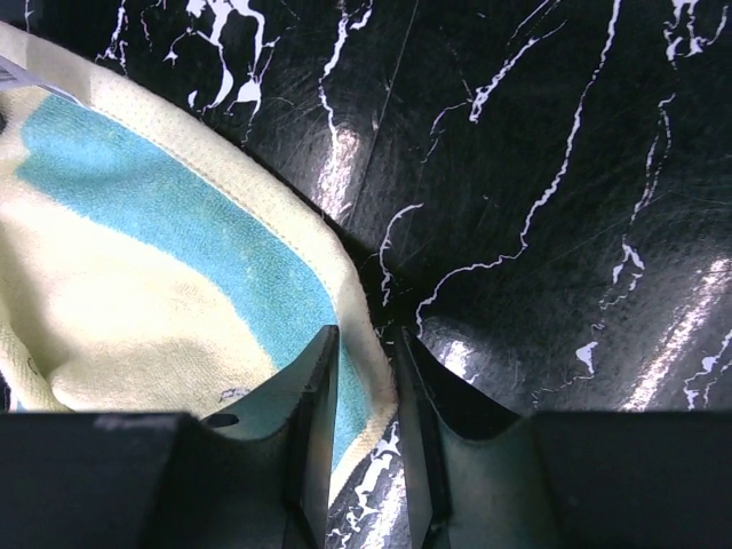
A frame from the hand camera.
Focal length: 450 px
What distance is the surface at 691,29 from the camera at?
about 0.116 m
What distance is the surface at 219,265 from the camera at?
about 0.176 m
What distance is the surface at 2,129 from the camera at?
about 0.179 m
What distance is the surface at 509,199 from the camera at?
about 0.142 m
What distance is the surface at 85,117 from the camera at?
about 0.170 m
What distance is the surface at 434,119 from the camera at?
about 0.141 m
